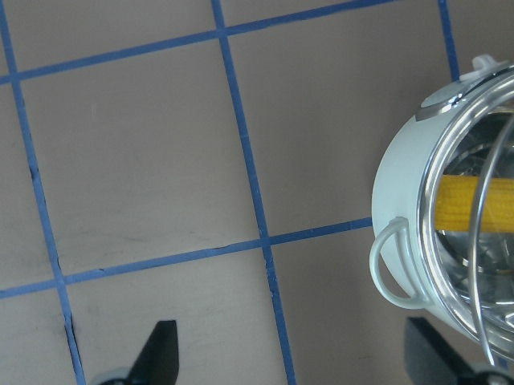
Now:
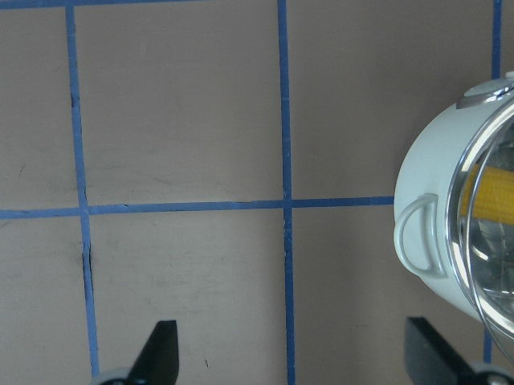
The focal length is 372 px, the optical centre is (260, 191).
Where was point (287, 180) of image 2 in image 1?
[260, 218]
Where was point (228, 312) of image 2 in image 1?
[223, 364]
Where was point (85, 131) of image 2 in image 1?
[49, 201]
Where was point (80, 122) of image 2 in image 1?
[43, 193]
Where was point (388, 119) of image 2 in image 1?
[353, 139]
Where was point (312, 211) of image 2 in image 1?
[291, 245]
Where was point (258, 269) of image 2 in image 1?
[246, 315]
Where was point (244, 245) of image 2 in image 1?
[228, 292]
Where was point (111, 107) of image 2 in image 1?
[71, 173]
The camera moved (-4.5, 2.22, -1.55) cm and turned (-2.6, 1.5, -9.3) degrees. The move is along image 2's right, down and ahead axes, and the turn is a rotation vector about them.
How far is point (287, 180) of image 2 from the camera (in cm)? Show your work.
In image 1: (260, 218)
Lens distortion: small
With the camera's turn undone = (260, 218) rotated by (2.6, -1.5, 9.3) degrees = (247, 200)
Shift in x = 247 - 287 = -40 px
Pixels from centre = 247 - 260 = -13 px
Depth = (focal length · move right - pixels from centre · move ahead) / shift = (372 · (-4.5) - (-13) · (-1.55)) / (-40) = (-1674 - 20.15) / (-40) = -1694.15 / (-40) = 42.4 cm
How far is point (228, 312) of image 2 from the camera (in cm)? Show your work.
In image 1: (223, 364)
Lens distortion: small
With the camera's turn undone = (223, 364) rotated by (2.6, -1.5, 9.3) degrees = (188, 336)
Shift in x = 188 - 228 = -40 px
Pixels from centre = 188 - 260 = -72 px
Depth = (focal length · move right - pixels from centre · move ahead) / shift = (372 · (-4.5) - (-72) · (-1.55)) / (-40) = (-1674 - 111.6) / (-40) = -1785.6 / (-40) = 44.6 cm
